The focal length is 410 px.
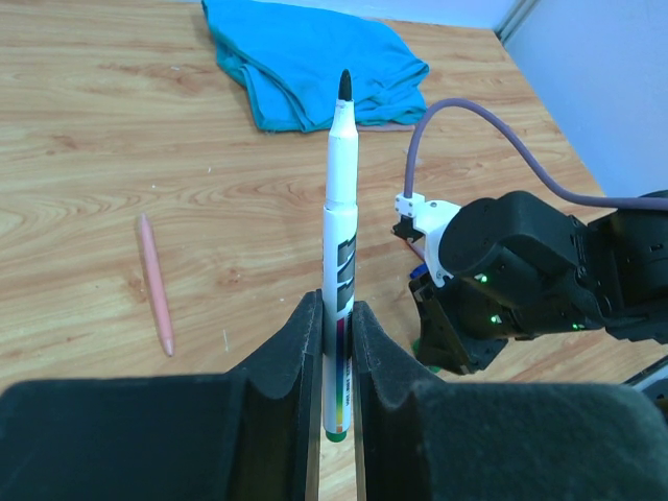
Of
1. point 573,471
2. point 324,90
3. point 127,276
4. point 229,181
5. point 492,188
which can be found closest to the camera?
point 573,471

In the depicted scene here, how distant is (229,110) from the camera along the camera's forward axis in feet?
1.70

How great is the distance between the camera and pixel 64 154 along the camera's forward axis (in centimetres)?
41.6

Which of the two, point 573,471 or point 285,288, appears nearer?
point 573,471

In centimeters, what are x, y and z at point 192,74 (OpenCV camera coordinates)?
(-19.1, -23.3, 52.4)

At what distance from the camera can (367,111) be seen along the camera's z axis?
0.57 meters

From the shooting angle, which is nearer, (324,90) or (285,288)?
(285,288)

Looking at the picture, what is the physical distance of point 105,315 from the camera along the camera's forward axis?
0.36 metres

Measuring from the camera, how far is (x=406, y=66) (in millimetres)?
625

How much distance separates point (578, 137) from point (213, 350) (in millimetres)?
804

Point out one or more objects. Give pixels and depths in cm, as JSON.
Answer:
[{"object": "white pen", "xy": [341, 199], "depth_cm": 11.2}, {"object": "pink pen", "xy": [154, 283], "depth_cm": 38.3}]

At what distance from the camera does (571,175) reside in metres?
0.73

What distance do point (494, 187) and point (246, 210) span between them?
392 mm

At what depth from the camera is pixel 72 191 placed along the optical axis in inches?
15.83

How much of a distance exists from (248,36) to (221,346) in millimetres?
404

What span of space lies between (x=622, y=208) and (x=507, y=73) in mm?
668

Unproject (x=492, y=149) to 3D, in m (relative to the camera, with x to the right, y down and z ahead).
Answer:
(0.253, -0.175, 0.678)

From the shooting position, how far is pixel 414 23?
776 millimetres
